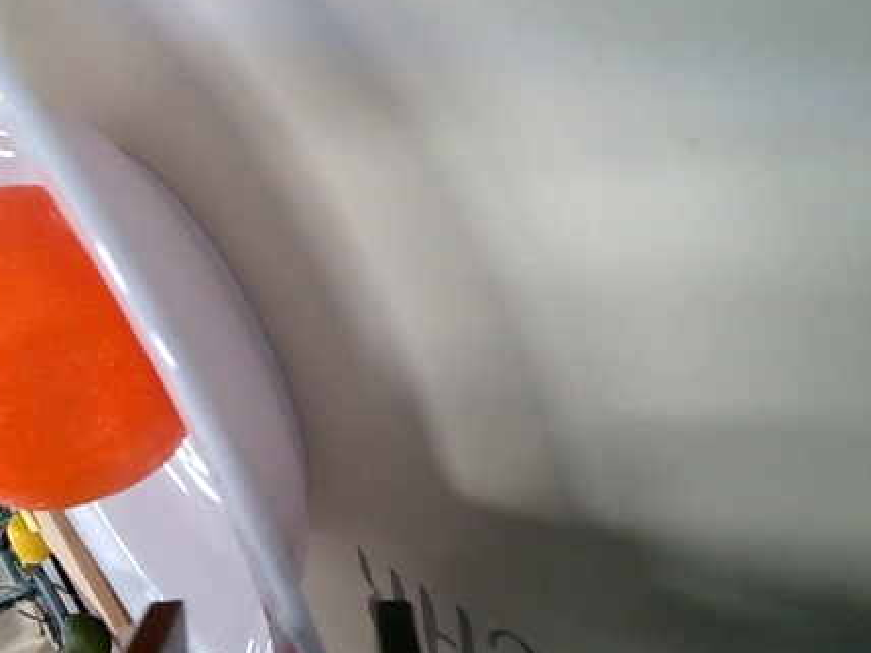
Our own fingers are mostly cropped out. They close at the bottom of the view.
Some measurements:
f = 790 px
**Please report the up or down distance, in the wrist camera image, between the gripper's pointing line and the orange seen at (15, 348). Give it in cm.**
6.2 up

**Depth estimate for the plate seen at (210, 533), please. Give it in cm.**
23.4

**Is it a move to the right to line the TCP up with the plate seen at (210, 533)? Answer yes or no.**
no

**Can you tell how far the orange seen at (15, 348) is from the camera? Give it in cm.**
15.2

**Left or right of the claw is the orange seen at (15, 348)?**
left

